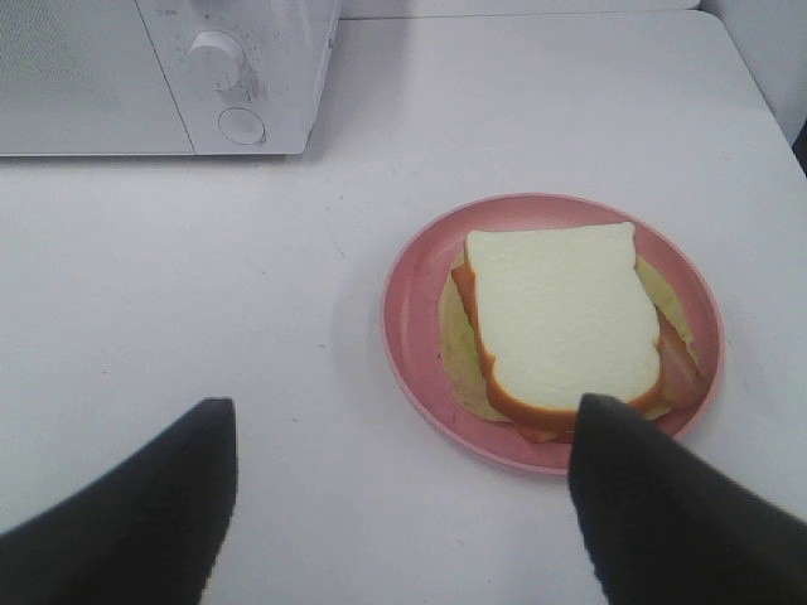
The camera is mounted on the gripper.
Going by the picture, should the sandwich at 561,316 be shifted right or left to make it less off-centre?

Left

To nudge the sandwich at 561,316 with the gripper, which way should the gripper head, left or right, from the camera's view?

Right

